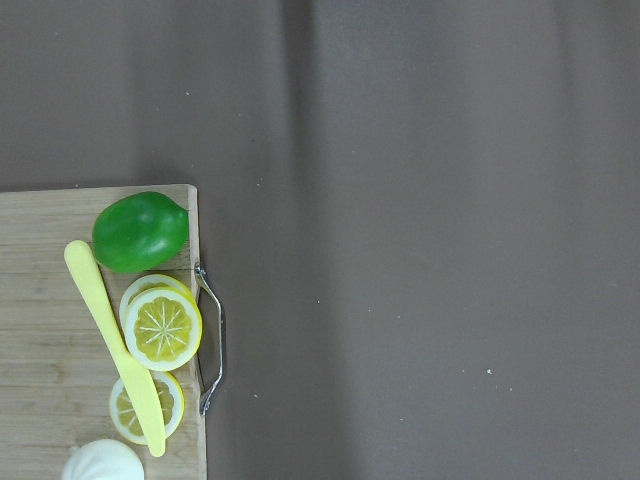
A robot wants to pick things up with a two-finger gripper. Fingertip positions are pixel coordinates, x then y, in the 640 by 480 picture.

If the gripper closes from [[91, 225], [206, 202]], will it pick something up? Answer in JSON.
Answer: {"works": true}

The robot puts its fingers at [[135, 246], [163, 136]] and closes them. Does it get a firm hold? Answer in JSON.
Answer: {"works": false, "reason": "finger_hits_object"}

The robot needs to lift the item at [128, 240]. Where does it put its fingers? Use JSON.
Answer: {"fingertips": [[148, 286], [152, 179]]}

